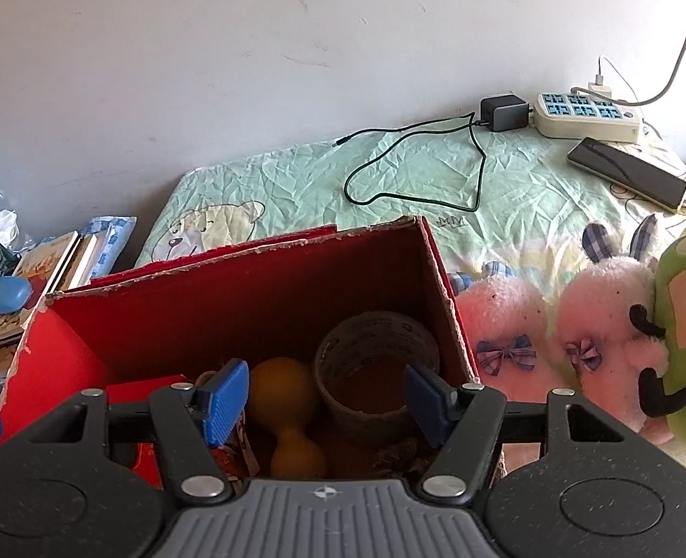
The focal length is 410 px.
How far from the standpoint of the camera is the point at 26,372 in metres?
0.230

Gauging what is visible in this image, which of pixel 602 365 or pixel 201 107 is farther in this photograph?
pixel 201 107

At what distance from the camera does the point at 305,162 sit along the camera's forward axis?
1.927 ft

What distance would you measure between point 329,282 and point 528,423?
0.651 ft

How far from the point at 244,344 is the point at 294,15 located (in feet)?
1.477

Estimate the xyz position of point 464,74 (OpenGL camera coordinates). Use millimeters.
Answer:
(185, 305, -548)

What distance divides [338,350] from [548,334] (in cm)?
15.2

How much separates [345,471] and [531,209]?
331mm

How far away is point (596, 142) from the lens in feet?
1.524

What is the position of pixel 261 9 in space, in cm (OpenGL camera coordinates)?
(-11.0, 37.3, -47.7)

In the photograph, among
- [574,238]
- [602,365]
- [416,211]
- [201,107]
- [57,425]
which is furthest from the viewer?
[201,107]

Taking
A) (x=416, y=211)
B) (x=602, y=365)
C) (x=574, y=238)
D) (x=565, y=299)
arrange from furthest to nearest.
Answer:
(x=416, y=211) > (x=574, y=238) > (x=565, y=299) > (x=602, y=365)

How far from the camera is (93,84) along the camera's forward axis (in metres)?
0.527

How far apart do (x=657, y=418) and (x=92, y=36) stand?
80.2 cm

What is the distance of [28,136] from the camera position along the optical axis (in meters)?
0.568

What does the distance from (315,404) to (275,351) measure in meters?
0.066

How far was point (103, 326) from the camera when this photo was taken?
29.1 centimetres

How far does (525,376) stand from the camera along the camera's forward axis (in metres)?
0.250

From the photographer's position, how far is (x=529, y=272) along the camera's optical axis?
0.360 meters

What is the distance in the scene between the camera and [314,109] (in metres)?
0.588

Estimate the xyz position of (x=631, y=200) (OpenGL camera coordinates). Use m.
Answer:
(0.340, 0.089, -0.393)

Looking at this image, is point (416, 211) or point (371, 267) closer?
point (371, 267)

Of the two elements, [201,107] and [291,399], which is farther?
[201,107]
